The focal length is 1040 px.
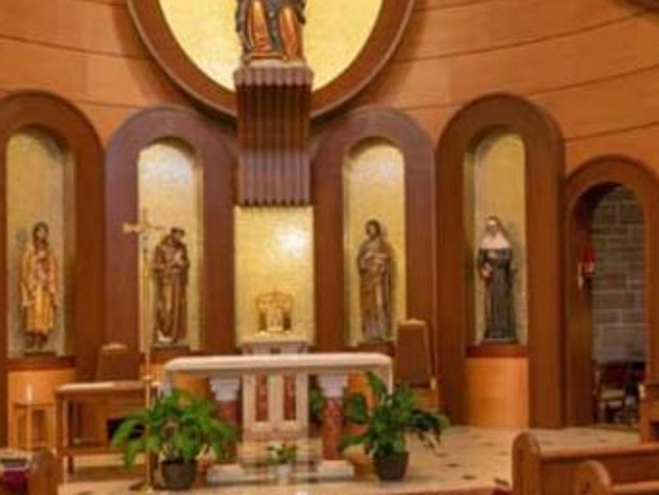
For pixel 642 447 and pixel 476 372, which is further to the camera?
pixel 476 372

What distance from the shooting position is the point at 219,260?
10.1 meters

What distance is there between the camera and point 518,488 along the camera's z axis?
474 centimetres

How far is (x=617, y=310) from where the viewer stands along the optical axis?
501 inches

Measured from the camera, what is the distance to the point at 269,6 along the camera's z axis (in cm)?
986

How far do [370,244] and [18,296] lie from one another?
345cm

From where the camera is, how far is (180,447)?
6.57m

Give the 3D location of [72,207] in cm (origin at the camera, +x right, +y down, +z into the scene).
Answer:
(-241, -37, 957)

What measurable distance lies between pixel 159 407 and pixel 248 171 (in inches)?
151

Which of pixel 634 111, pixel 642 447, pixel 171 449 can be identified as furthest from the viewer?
pixel 634 111

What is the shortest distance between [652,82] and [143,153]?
4.76m

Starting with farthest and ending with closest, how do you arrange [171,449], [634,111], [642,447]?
[634,111] > [171,449] > [642,447]

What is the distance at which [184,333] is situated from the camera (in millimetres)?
10031

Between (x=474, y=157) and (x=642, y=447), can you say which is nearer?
(x=642, y=447)

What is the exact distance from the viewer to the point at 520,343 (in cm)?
1011

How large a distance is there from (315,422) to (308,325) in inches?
53.6

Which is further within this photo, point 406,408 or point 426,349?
point 426,349

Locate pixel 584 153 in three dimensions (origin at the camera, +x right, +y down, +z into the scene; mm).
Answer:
(2360, -875, 9835)

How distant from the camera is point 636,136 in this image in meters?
9.50

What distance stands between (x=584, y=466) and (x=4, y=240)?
21.1 feet

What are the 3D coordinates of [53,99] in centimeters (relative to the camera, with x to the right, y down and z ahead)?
(-255, -136, 937)

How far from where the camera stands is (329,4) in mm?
10716

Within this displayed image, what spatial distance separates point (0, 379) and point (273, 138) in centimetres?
343
